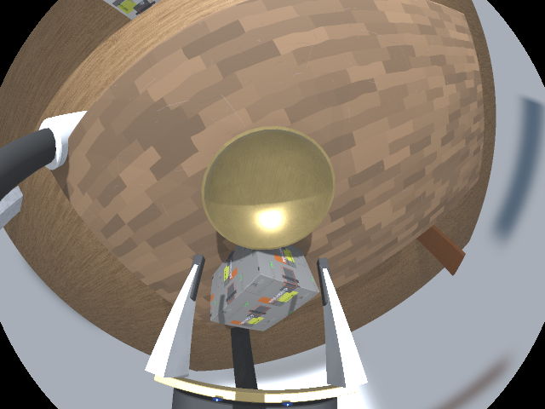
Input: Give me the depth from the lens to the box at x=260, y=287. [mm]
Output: It's about 214 mm away.
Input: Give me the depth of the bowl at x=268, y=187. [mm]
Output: It's about 256 mm away.
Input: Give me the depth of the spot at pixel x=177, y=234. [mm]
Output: It's about 271 mm away.
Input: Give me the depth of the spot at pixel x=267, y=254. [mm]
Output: It's about 246 mm away.
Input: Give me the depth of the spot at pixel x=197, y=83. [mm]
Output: It's about 175 mm away.
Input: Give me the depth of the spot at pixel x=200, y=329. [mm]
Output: It's about 2080 mm away.
